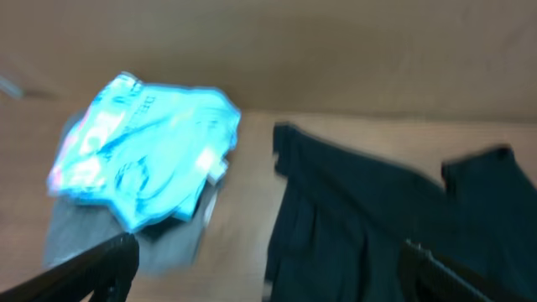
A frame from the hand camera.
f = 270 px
1. left or right for the light blue garment located at (148, 159)
Left.
2. How much does the wrist need to advance for the fingertips to be even with the light blue garment located at (148, 159)? Measure in centimetres. A rough figure will do.
25cm.
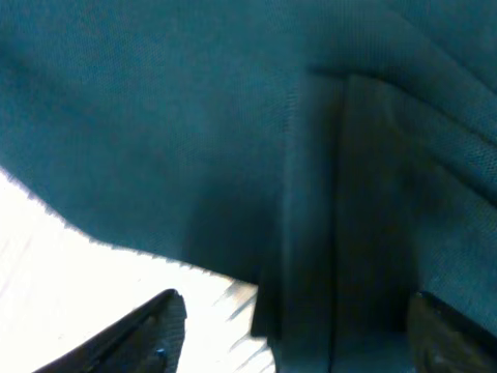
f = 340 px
3. left or right for the shirt located at (122, 123)
Left.
4. How much does the wrist need to advance for the fingertips to be even with the shirt located at (122, 123)? Measure in centimetres. A rough figure will do.
4cm.
